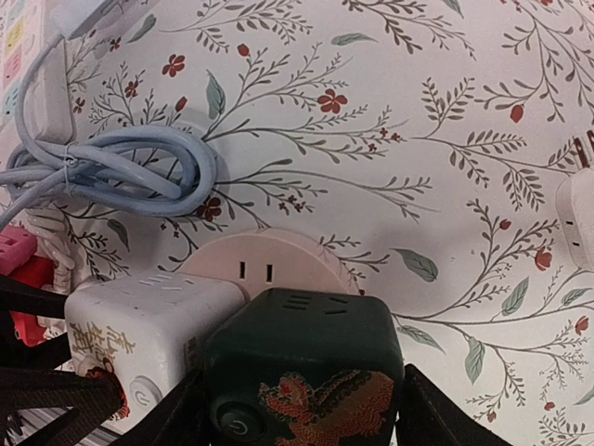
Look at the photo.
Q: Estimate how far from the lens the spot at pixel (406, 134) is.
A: 14.9 cm.
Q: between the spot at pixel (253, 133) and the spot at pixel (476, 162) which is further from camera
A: The spot at pixel (253, 133).
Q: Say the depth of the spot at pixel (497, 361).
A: 14.3 cm.
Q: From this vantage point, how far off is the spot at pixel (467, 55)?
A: 13.9 cm.
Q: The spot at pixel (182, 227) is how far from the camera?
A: 17.7 cm.
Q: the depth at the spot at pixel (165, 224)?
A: 18.0 cm.
